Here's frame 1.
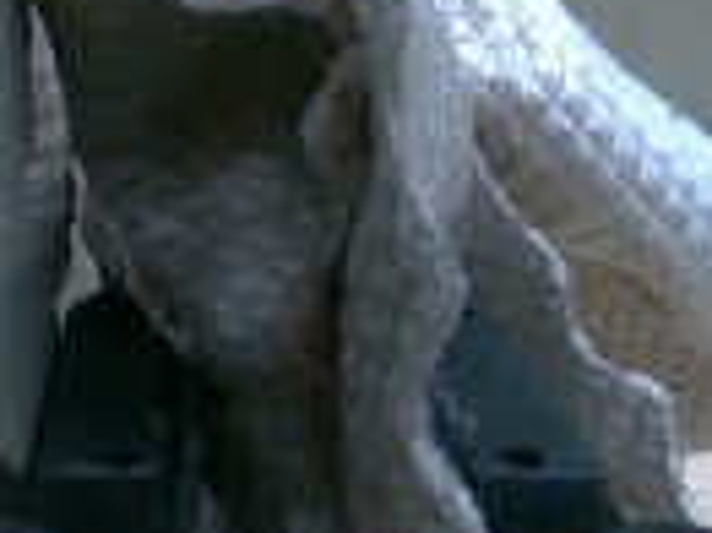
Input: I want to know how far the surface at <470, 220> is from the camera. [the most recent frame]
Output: 0.10 metres
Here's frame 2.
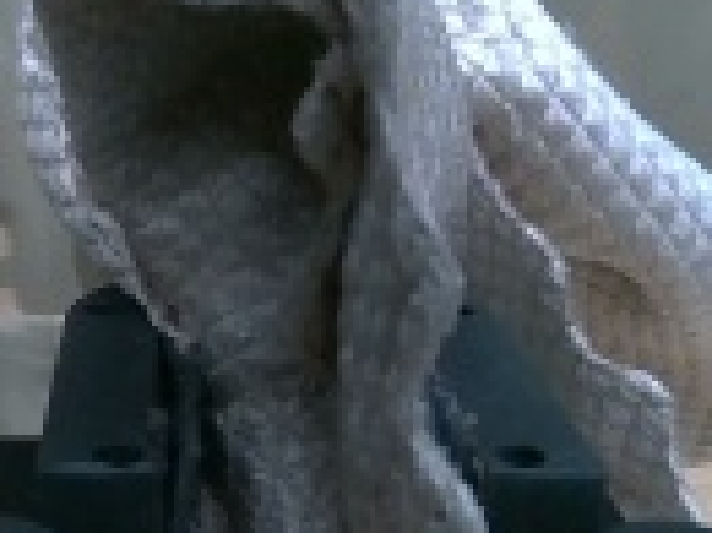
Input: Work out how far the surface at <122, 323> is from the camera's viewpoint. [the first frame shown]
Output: 0.09 metres
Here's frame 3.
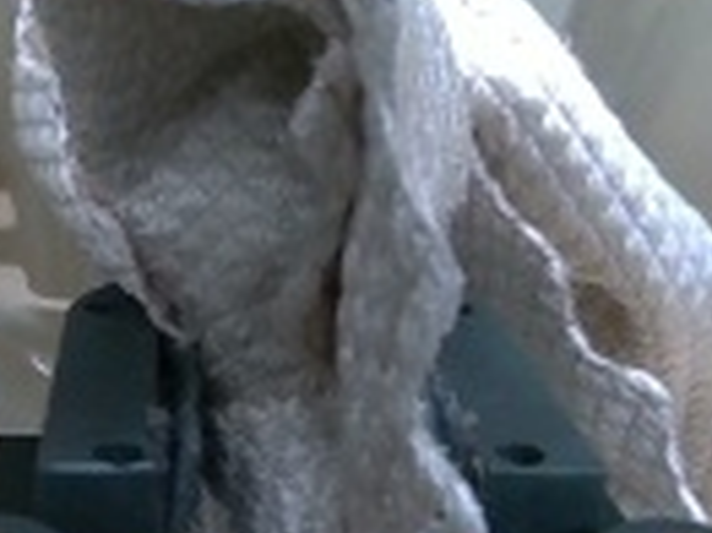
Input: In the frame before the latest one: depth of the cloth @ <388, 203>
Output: 0.08 metres
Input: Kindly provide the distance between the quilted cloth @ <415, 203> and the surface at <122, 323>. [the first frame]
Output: 0.03 metres
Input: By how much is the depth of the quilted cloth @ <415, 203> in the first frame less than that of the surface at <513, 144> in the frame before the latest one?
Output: 0.02 metres
